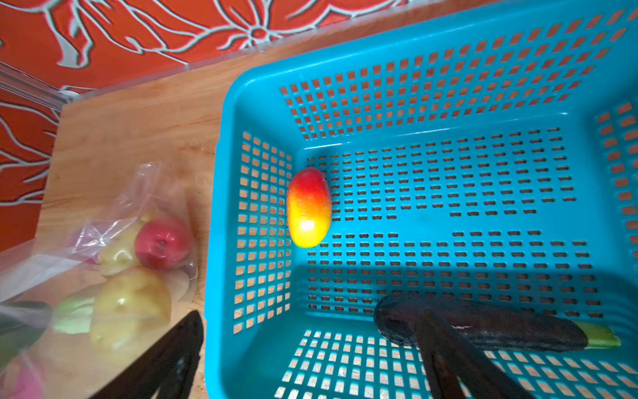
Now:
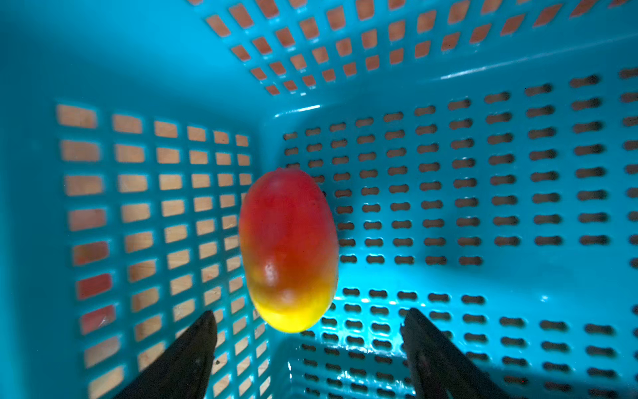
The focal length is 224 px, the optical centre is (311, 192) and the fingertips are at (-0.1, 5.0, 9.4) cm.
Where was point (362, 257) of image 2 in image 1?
[343, 218]
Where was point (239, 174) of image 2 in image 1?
[286, 172]
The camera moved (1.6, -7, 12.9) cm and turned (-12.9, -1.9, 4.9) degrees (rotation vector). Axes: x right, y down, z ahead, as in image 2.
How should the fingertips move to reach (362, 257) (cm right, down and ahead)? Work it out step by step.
In image 1: (343, 218)
Lens distortion: small
Without the rotation = (343, 218) rotated by (12.9, 1.9, -4.9) degrees = (351, 164)
Disparity in y = 164 - 257 = -93 px
Pixels from centre = 164 - 192 = -28 px
Depth = (focal length × move down - pixels from centre × move ahead) / disparity = (224 × (-7) - (-28) × 12.9) / (-93) = (-1568 - (-361.2)) / (-93) = -1206.8 / (-93) = 13.0 cm
Right of the camera ≈ 2.9 cm
Down from the camera ≈ 3.6 cm
Offset = (right, down, depth) - fingertips = (2.9, 3.6, 13.0) - (-0.1, 5.0, 9.4) = (3.0, -1.4, 3.6) cm
Between the fingers? no
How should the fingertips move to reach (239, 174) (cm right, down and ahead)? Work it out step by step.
In image 1: (286, 172)
Lens distortion: small
Without the rotation = (286, 172) rotated by (12.9, 1.9, -4.9) degrees = (289, 121)
Disparity in y = 121 - 174 = -53 px
Pixels from centre = 121 - 192 = -71 px
Depth = (focal length × move down - pixels from centre × move ahead) / disparity = (224 × (-7) - (-71) × 12.9) / (-53) = (-1568 - (-915.9)) / (-53) = -652.1 / (-53) = 12.3 cm
Right of the camera = (x - centre x) × depth / focal length = (239 - 311) × 12.3 / 224 = -4.0 cm
Down from the camera = (y - centre y) × depth / focal length = (174 - 192) × 12.3 / 224 = -1.0 cm
Offset = (right, down, depth) - fingertips = (-4.0, -1.0, 12.3) - (-0.1, 5.0, 9.4) = (-3.9, -6.0, 2.9) cm
Between the fingers? no
